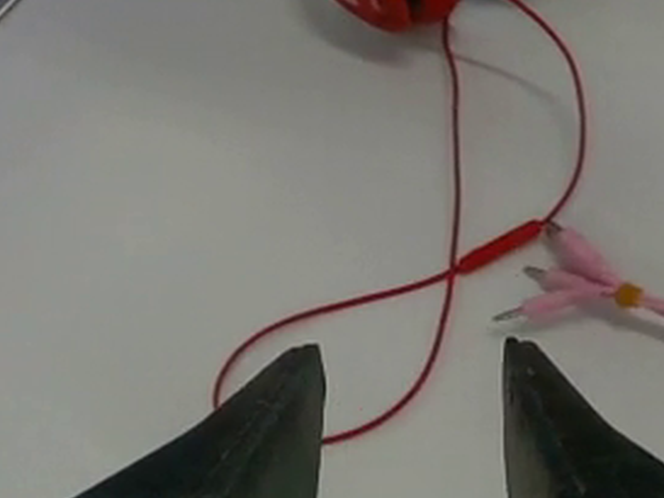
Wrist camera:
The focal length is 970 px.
Q1. Pick the nearer of pixel (152, 319) and pixel (589, 460).
A1. Pixel (589, 460)

Q2. Of the two, pixel (577, 280) and pixel (273, 489), which is closest to the camera?
A2. Pixel (273, 489)

Q3. what's the real distance pixel (169, 307) to pixel (273, 489)
A3. 39.9 centimeters

Q4. Give the depth of pixel (40, 445) relative to the camera.
A4. 48.5 centimeters

Q5. Estimate how far from the lens pixel (169, 307) is.
A5. 49.8 centimeters

Q6. What's the range from the camera to pixel (200, 324)?
A6. 48.5 centimeters

Q7. Now find how far pixel (40, 445) is from pixel (589, 460).
A7. 43.1 centimeters

